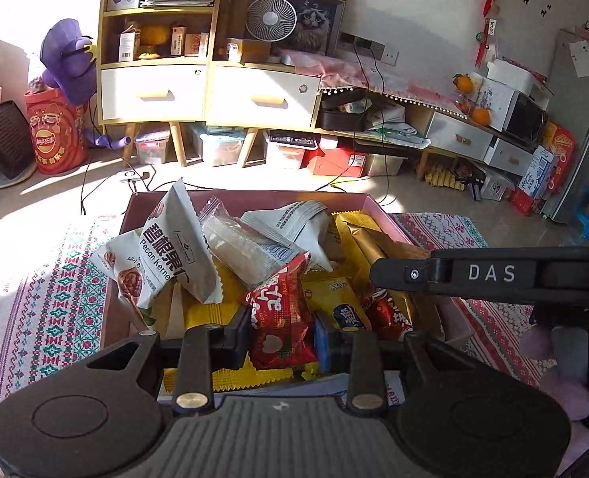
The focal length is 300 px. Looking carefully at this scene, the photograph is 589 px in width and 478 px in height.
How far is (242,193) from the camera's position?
0.273 metres

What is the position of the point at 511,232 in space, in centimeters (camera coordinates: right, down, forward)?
(113.1, -4.3, 124.6)

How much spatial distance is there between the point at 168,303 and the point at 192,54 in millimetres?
1002

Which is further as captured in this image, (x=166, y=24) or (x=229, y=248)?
(x=166, y=24)

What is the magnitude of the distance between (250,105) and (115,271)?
89.1 centimetres

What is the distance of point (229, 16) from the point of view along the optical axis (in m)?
0.768

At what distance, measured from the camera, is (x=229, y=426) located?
51 mm

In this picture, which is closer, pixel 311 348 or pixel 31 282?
pixel 311 348

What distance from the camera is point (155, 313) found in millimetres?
142

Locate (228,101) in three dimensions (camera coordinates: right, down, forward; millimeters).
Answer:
(-210, -450, 877)

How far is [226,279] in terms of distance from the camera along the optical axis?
0.591 feet

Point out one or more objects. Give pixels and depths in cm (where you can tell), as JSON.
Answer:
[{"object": "red chip bag", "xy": [56, 133], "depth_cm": 76.0}, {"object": "pink box", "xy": [250, 195], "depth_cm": 27.6}, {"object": "floor", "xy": [111, 192], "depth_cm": 81.2}, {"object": "clear packet", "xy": [238, 248]}, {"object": "white pecan packet", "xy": [174, 252], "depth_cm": 14.5}, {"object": "red snack packet", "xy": [280, 316], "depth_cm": 12.4}]

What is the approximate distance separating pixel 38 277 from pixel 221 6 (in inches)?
35.38

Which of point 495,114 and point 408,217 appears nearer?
point 408,217

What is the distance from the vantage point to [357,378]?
0.070 meters

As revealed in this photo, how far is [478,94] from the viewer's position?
4.076ft

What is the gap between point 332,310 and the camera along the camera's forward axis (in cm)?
17.2

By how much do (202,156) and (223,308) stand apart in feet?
3.339
